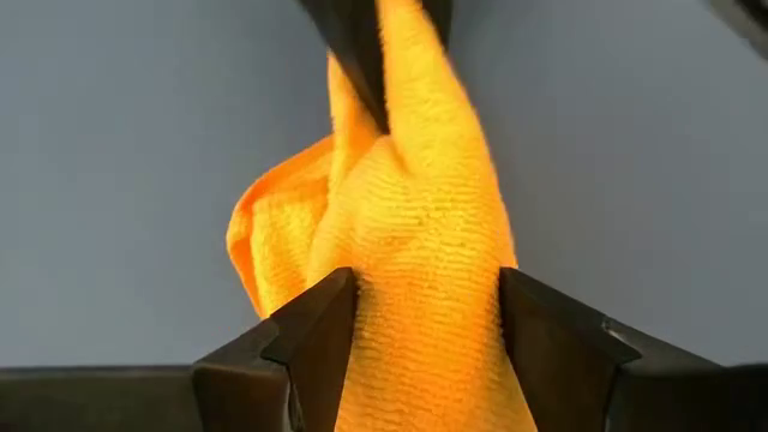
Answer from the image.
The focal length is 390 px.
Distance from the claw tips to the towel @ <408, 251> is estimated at 1.1 centimeters.
